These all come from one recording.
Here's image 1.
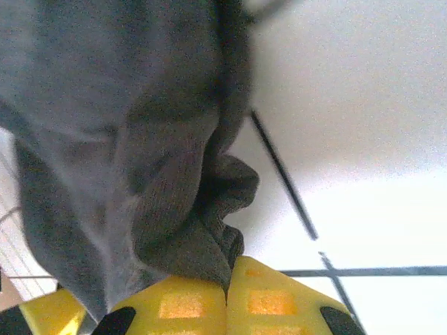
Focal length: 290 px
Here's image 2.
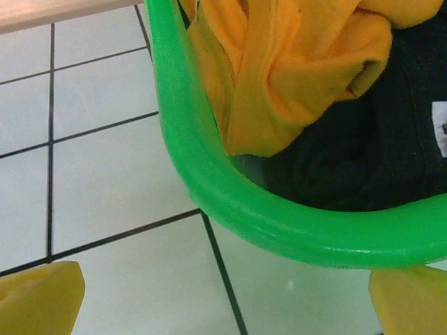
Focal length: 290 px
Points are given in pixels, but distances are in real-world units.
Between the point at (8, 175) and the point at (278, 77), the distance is 8.4 inches.
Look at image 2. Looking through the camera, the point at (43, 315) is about 2.9 inches away.
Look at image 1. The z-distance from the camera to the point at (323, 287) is 5.0 inches.
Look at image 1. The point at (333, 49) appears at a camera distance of 3.4 inches.
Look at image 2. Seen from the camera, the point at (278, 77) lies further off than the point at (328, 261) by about 1.5 inches.
